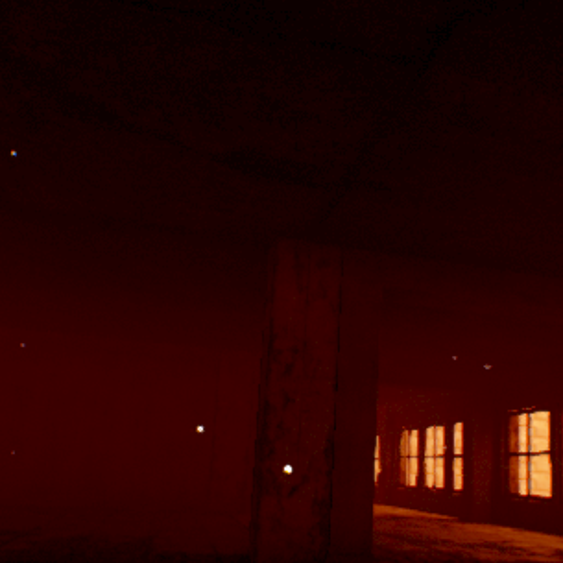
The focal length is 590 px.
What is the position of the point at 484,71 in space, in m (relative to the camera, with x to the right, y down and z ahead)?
(0.99, -0.98, 3.03)

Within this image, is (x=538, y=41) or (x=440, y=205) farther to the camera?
(x=440, y=205)

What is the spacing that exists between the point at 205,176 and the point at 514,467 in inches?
342

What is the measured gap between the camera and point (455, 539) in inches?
257

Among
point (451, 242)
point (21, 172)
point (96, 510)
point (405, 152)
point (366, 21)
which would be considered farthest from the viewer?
point (96, 510)

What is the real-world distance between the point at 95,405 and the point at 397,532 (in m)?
5.03

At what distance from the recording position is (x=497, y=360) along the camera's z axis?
9.31 m

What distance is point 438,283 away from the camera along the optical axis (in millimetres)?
5343

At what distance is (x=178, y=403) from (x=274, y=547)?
5302 millimetres

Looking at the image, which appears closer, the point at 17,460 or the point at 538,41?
the point at 538,41

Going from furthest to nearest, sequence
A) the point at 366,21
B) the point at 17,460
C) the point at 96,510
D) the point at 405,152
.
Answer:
the point at 17,460 > the point at 96,510 > the point at 405,152 > the point at 366,21

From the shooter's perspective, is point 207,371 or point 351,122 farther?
point 207,371

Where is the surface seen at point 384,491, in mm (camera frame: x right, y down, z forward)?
(2715, 5505, 14553)

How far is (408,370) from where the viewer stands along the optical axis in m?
10.4

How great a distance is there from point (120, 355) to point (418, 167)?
6.83 m

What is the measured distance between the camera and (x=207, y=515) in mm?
8118

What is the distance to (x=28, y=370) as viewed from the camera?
9159 mm

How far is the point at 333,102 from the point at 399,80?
38 cm

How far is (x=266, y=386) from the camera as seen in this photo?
15.6 feet

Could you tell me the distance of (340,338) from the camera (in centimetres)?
501

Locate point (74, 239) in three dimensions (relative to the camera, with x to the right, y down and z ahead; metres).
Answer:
(-1.84, -0.33, 5.53)

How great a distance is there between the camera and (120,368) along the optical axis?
30.9 ft

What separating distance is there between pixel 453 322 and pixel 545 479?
4151 centimetres
